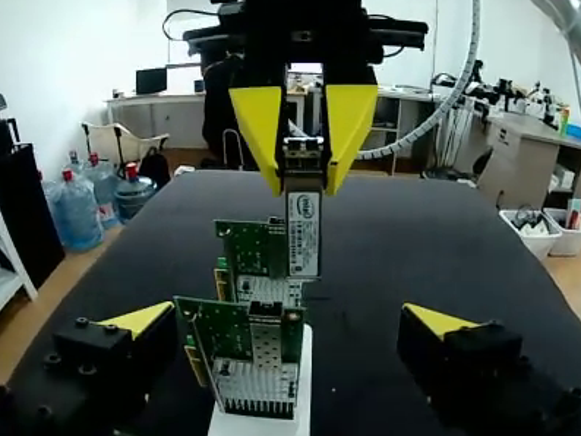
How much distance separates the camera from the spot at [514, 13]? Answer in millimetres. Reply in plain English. The distance from the camera to the spot at [514, 13] is 1952 millimetres.
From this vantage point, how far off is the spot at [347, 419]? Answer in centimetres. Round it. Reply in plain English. The spot at [347, 419] has a depth from the camera of 22 centimetres.
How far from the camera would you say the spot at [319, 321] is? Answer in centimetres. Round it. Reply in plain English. Measured from the camera, the spot at [319, 321] is 32 centimetres away.
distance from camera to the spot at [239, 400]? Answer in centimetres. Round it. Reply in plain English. Measured from the camera, the spot at [239, 400] is 18 centimetres away.
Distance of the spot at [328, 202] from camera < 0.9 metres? yep
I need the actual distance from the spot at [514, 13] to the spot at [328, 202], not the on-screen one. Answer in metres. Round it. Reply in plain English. The direct distance between the spot at [514, 13] and the spot at [328, 202] works out to 3.27 metres.
